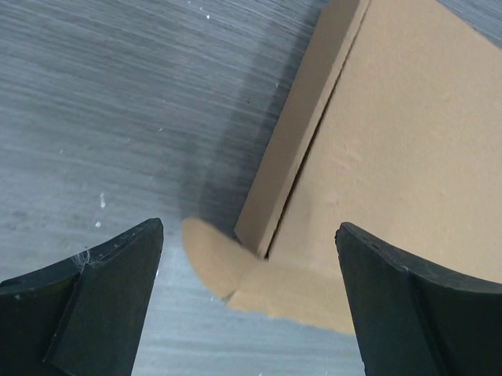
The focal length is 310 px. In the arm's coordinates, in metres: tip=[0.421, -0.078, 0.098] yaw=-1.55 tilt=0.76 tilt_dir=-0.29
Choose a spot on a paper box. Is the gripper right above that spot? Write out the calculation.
Paper box: pixel (386, 144)
Where the gripper would land: (215, 193)
Gap right in the image ≈ 0.096 m
Gap up in the image ≈ 0.039 m
Image right, in the arm's axes = (cos(yaw), sin(yaw)) = (cos(-1.55), sin(-1.55)) = (0.021, -1.000)
Image up, in the arm's axes = (-sin(yaw), cos(yaw)) = (1.000, 0.021)
Move = gap right · image right + gap up · image up = 0.096 · (0.021, -1.000) + 0.039 · (1.000, 0.021) = (0.041, -0.095) m
Goal = tip + move = (0.421, -0.078) + (0.041, -0.095) = (0.462, -0.173) m
Distance to move = √(0.041² + (-0.095)²) = 0.103 m
Lined up (within 0.02 m)? 0.103 ≥ 0.02, so no
